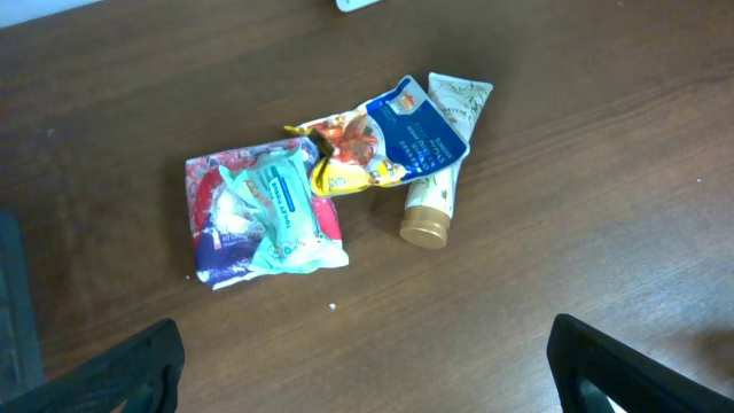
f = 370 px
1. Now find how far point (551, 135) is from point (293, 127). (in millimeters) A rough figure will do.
307 millimeters
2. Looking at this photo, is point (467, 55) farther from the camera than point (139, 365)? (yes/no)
yes
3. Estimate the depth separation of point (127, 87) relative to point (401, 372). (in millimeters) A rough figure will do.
82 millimeters
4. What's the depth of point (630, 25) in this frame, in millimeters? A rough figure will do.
505 millimeters
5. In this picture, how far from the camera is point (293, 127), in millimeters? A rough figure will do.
422 millimeters
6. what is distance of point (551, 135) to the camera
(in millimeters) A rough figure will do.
447 millimeters
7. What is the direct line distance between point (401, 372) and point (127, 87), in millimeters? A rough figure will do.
449 millimeters
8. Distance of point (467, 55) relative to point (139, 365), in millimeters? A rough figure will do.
493 millimeters
